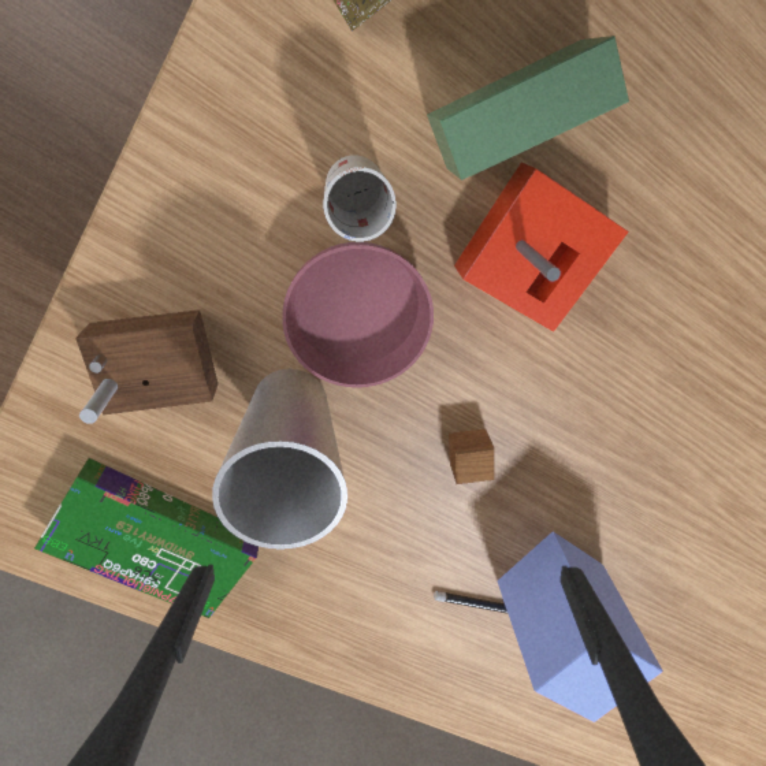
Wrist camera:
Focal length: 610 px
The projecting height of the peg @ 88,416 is 3.6 cm.
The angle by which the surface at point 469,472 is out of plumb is 90°.
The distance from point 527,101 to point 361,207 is 10.4 cm.
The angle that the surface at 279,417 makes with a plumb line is 6°.
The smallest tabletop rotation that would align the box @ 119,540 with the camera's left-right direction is 36°.
